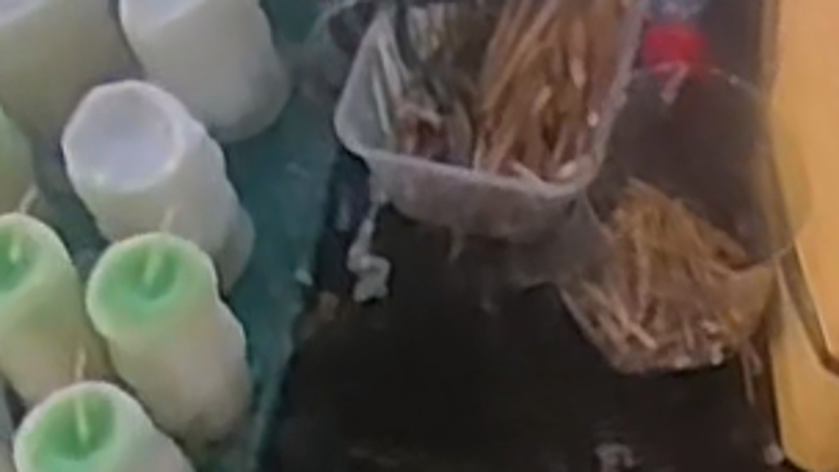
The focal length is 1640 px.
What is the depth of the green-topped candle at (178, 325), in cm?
73.0
